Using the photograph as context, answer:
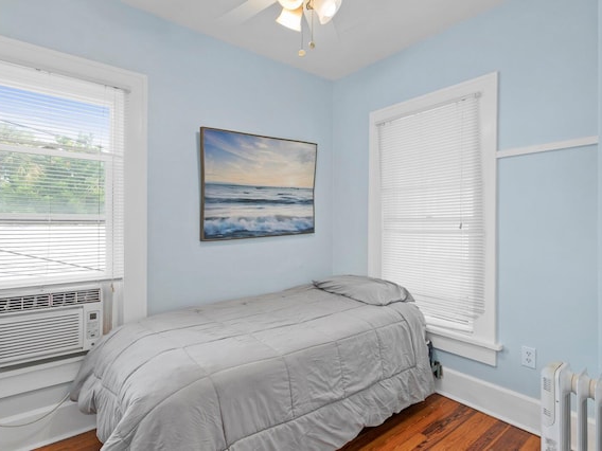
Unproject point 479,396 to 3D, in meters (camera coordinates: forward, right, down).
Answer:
(2.31, 1.21, 1.16)

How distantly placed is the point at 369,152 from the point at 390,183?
0.36 m

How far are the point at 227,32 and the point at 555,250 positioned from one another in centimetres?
262

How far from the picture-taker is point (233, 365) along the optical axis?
1.51 m

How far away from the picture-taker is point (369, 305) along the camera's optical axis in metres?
2.42

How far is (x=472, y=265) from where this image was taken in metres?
2.36

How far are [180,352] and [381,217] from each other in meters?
2.00

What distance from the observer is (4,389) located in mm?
1867

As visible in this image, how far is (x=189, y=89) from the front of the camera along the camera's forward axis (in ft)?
8.20

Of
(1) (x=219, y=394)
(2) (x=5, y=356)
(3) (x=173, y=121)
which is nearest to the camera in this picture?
(1) (x=219, y=394)

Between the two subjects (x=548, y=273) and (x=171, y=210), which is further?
(x=171, y=210)

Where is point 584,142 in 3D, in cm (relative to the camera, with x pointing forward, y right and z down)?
(184, 155, -45)

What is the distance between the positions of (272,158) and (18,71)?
1687 millimetres

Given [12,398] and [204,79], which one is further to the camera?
[204,79]

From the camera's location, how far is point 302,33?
2491 mm

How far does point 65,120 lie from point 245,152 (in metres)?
1.18

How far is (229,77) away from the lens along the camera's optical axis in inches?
106

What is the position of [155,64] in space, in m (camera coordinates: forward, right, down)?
(2.35, -0.99, -1.10)

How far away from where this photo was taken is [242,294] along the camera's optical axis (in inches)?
109

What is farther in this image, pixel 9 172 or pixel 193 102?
pixel 193 102

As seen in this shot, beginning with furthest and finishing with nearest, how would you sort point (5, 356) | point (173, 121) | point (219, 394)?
point (173, 121) → point (5, 356) → point (219, 394)

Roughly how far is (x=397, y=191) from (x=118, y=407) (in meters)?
2.36

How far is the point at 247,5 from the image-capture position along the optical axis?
2149 millimetres
